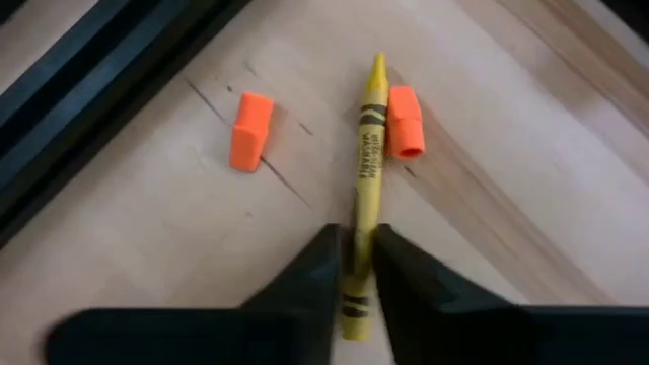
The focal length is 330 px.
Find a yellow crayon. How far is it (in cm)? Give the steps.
Location: (375, 96)
Edges: (353, 338), (376, 54)
Size in the image = √((376 − 353)² + (338 − 54)²) = 285 px
True size ≈ 8.4 cm
Depth = focal length × true size ÷ size in the image = 330 × 8.4 ÷ 285 = 9.7 cm
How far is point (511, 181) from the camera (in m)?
0.10
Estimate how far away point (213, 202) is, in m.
0.10
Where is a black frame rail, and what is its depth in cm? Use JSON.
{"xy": [112, 62], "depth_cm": 9.1}
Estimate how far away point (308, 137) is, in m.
0.10
